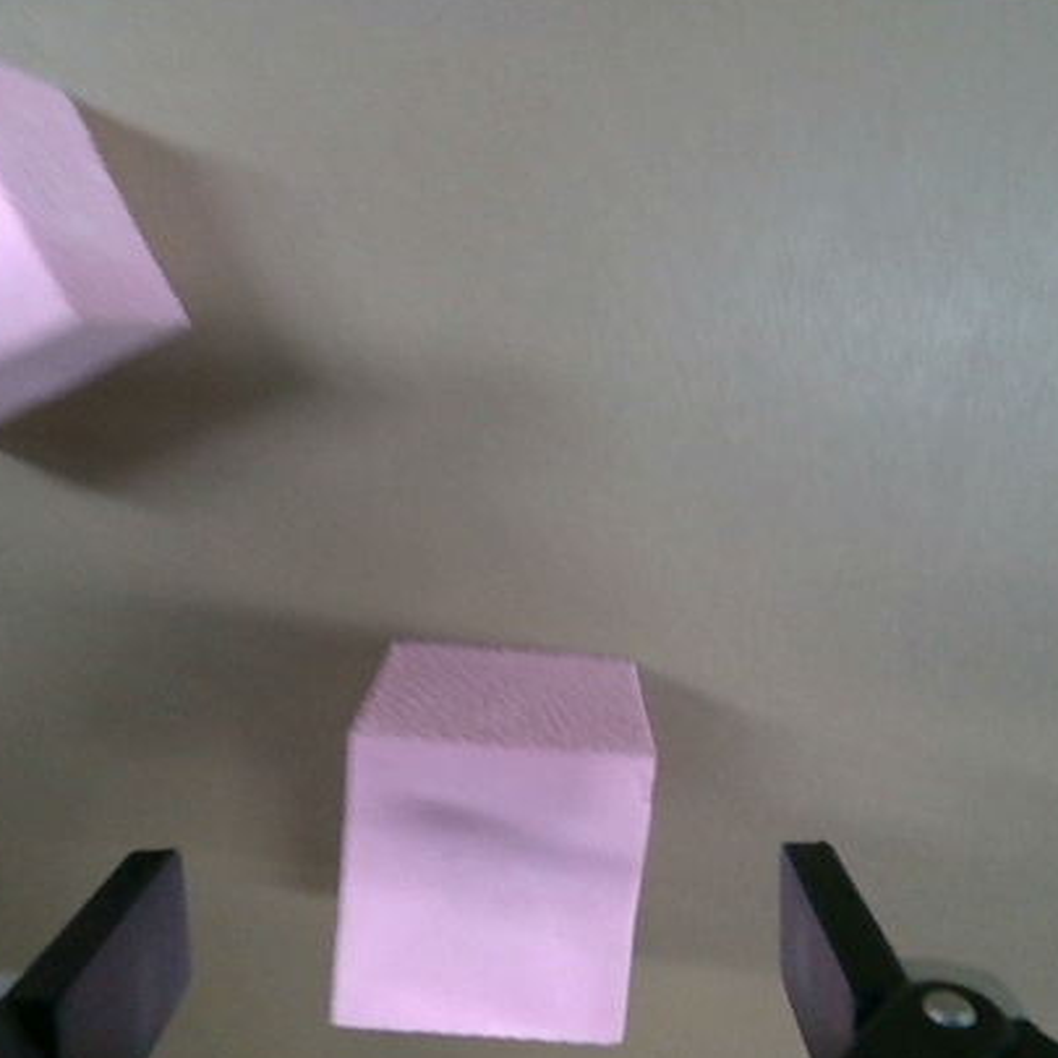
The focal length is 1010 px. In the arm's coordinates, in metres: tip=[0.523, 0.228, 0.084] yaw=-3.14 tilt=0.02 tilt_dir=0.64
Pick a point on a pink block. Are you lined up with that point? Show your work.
Pink block: at (502, 766)
Where the gripper would land: (497, 775)
Gap right in the picture ≈ 0.001 m
Gap up in the picture ≈ 0.002 m
Picture right, in the arm's axes = (cos(yaw), sin(yaw)) = (cos(-3.14), sin(-3.14)) = (-1.000, -0.002)
Picture up, in the arm's axes = (-sin(yaw), cos(yaw)) = (0.002, -1.000)
Move = gap right * picture right + gap up * picture up = 0.001 * (-1.000, -0.002) + 0.002 * (0.002, -1.000) = (-0.001, -0.002) m
Goal = tip + move = (0.523, 0.228) + (-0.001, -0.002) = (0.522, 0.226) m
Length of the move = sqrt((-0.001)^2 + (-0.002)^2) = 0.002 m
Lined up (within 0.02 m)? 0.002 < 0.02, so yes
